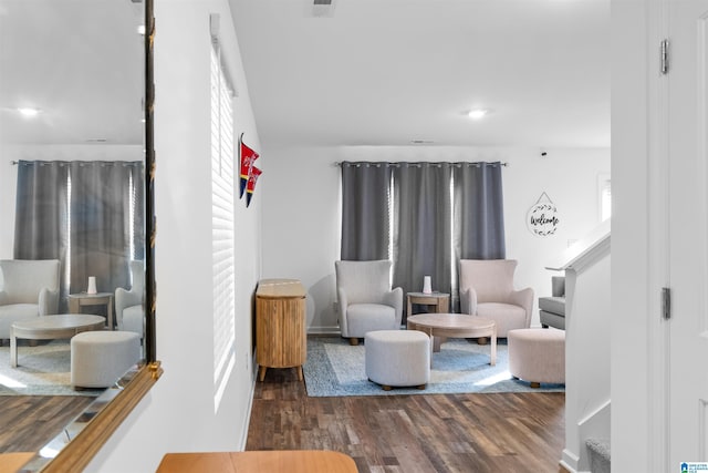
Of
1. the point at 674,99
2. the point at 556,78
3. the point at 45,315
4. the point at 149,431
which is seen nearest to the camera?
the point at 45,315

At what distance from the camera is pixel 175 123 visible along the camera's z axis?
4.52 feet

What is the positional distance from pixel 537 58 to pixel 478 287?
4015mm

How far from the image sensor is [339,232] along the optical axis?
7.49 m

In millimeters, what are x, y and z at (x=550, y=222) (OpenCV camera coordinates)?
(2729, -200, 7727)

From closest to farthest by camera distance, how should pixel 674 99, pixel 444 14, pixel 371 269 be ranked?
pixel 674 99
pixel 444 14
pixel 371 269

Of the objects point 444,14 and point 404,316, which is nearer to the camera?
point 444,14

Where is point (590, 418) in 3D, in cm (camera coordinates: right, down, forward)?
(132, 102, 311)

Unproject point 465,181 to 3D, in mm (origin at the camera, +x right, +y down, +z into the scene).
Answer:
(1497, -745, 7488)

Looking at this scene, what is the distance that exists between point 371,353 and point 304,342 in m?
0.62

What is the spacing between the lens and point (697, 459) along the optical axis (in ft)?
5.13

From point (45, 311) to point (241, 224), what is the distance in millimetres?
3216

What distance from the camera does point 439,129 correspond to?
245 inches

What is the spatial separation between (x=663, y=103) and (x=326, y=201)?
5910 mm

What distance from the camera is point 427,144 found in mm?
7402

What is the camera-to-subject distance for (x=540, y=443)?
3.55 m

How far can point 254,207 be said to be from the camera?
18.0 feet

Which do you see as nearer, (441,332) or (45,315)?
(45,315)

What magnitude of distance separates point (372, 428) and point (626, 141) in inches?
105

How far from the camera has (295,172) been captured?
7.40 metres

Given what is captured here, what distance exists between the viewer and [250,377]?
15.1 feet

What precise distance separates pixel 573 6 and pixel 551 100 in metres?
2.13

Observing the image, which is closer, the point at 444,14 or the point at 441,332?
the point at 444,14
